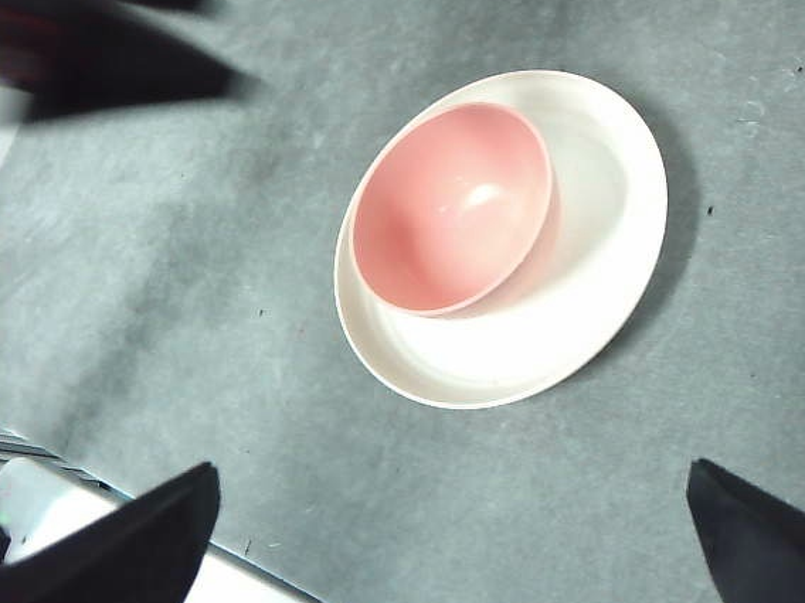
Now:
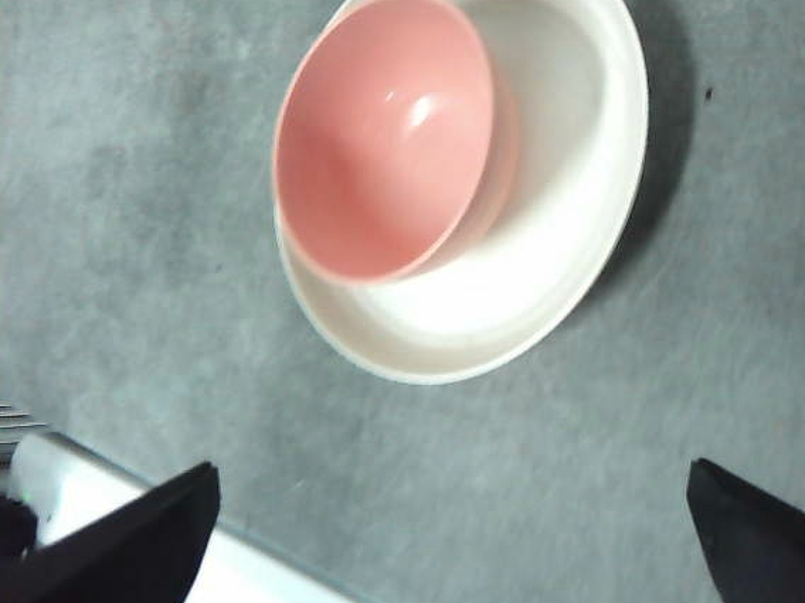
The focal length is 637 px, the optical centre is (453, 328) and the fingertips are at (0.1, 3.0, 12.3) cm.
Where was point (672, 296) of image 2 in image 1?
[674, 358]
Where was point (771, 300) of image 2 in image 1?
[755, 366]
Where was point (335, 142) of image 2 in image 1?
[403, 209]
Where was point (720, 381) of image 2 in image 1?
[711, 427]
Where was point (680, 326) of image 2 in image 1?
[680, 382]
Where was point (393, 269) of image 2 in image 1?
[444, 306]
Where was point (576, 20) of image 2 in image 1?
[608, 146]
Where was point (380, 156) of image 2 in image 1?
[437, 226]
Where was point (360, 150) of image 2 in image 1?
[421, 219]
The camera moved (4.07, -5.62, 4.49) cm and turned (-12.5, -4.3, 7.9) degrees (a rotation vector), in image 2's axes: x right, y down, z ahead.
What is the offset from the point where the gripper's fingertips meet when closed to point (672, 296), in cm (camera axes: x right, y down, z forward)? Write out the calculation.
In image 1: (674, 358)
Lens distortion: small
Without the rotation = (674, 358) rotated by (12.5, 4.3, -7.9) degrees = (726, 181)
Disparity in y = 181 - 296 = -115 px
Pixels from centre = 181 - 328 = -147 px
Depth = (focal length * move down - pixels from centre * move ahead) / disparity = (637 * (-5.62) - (-147) * 4.49) / (-115) = (-3579.94 - (-660.03)) / (-115) = -2919.91 / (-115) = 25.4 cm
Right of the camera = (x - centre x) * depth / focal length = (672 - 453) * 25.4 / 637 = 8.7 cm
Down from the camera = (y - centre y) * depth / focal length = (296 - 328) * 25.4 / 637 = -1.3 cm
Offset = (right, down, depth) - fingertips = (8.7, -1.3, 25.4) - (0.1, 3.0, 12.3) = (8.6, -4.3, 13.1) cm
Between the fingers? no
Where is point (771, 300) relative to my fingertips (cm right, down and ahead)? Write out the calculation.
In image 1: (755, 366)
Lens distortion: small
Without the rotation = (755, 366) rotated by (12.5, 4.3, -7.9) degrees = (815, 177)
Disparity in y = 177 - 300 = -123 px
Pixels from centre = 177 - 328 = -151 px
Depth = (focal length * move down - pixels from centre * move ahead) / disparity = (637 * (-5.62) - (-151) * 4.49) / (-123) = (-3579.94 - (-677.99)) / (-123) = -2901.95 / (-123) = 23.6 cm
Right of the camera = (x - centre x) * depth / focal length = (771 - 453) * 23.6 / 637 = 11.8 cm
Down from the camera = (y - centre y) * depth / focal length = (300 - 328) * 23.6 / 637 = -1.0 cm
Offset = (right, down, depth) - fingertips = (11.8, -1.0, 23.6) - (0.1, 3.0, 12.3) = (11.7, -4.0, 11.3) cm
Between the fingers? no
